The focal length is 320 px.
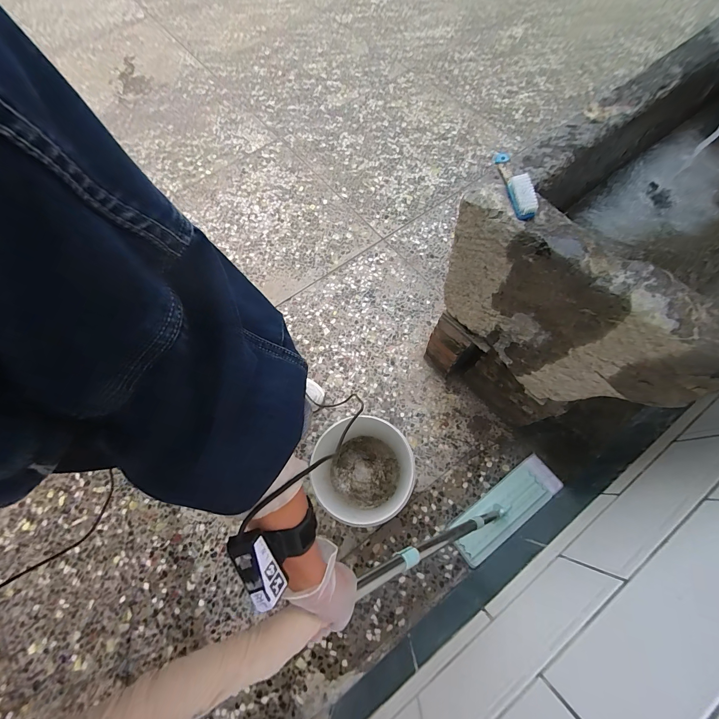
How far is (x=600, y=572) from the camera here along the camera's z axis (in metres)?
0.554

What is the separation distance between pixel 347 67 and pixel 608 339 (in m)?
2.323

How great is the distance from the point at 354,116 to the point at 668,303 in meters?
1.884

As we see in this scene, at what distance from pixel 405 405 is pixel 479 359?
31.1 centimetres

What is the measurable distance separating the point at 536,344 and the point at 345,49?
2.521m

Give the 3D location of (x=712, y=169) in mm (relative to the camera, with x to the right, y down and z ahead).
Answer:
(827, -445, 748)

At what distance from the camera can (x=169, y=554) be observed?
1010 millimetres

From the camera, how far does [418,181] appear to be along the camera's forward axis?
5.188 feet

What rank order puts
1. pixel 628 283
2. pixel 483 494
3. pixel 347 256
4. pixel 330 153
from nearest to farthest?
1. pixel 628 283
2. pixel 483 494
3. pixel 347 256
4. pixel 330 153

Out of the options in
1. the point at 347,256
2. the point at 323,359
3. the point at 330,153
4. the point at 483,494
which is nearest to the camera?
the point at 483,494

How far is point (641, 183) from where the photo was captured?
744mm

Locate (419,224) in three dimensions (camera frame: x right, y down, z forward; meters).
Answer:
(0.275, -0.615, 1.456)

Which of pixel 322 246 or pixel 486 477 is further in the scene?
pixel 322 246

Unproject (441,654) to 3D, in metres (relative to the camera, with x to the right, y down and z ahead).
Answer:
(0.172, 0.616, 0.667)

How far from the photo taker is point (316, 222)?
148.9 cm

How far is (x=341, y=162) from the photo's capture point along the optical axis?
1.657m

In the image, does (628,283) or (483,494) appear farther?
(483,494)

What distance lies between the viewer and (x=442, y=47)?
209.8 cm

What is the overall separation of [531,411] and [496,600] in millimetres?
469

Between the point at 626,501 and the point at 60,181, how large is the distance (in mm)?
975

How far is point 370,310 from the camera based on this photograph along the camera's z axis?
4.261 ft

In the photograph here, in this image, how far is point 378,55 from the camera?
206.6 centimetres
